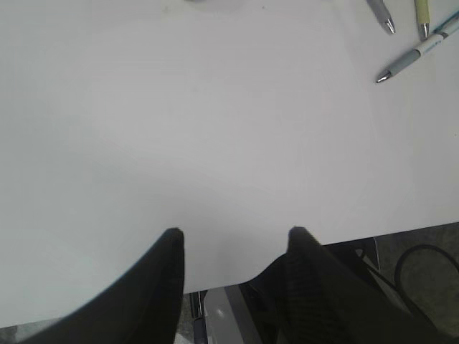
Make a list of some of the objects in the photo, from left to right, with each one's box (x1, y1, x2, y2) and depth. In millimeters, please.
1. white and gray pen: [377, 12, 459, 83], 385 mm
2. yellow-green pen: [415, 0, 430, 41], 383 mm

